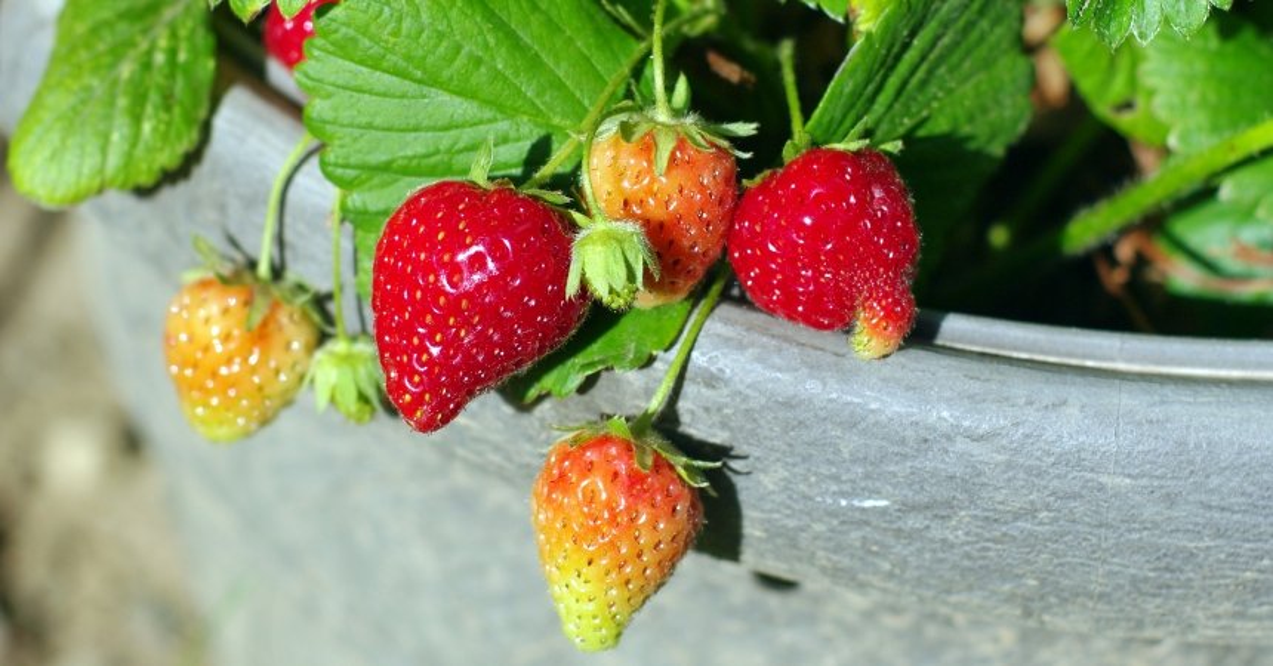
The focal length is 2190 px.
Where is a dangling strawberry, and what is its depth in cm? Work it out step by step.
Pixel: (467, 293)
Opposite edges: (407, 421), (517, 193)
Size in pixels = √((517 − 407)² + (421 − 193)²) = 253 px
Physical size ≈ 3.7 cm
Depth = focal length × physical size / size in pixels = 2190 × 3.7 / 253 = 32.0 cm
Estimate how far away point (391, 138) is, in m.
0.35
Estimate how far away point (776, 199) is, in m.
0.33
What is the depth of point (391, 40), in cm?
34.2
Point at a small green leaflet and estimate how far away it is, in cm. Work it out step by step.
Pixel: (601, 350)
Opposite edges: (506, 394), (690, 308)
Size in pixels = √((690 − 506)² + (394 − 308)²) = 203 px
Physical size ≈ 3.1 cm
Depth = focal length × physical size / size in pixels = 2190 × 3.1 / 203 = 33.4 cm
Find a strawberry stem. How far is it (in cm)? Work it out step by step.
Pixel: (684, 350)
Opposite edges: (638, 432), (729, 265)
Size in pixels = √((729 − 638)² + (432 − 265)²) = 190 px
Physical size ≈ 2.9 cm
Depth = focal length × physical size / size in pixels = 2190 × 2.9 / 190 = 33.4 cm
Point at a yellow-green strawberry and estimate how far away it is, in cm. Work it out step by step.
Pixel: (609, 530)
Opposite edges: (588, 648), (623, 426)
Size in pixels = √((623 − 588)² + (648 − 426)²) = 225 px
Physical size ≈ 3.4 cm
Depth = focal length × physical size / size in pixels = 2190 × 3.4 / 225 = 33.1 cm
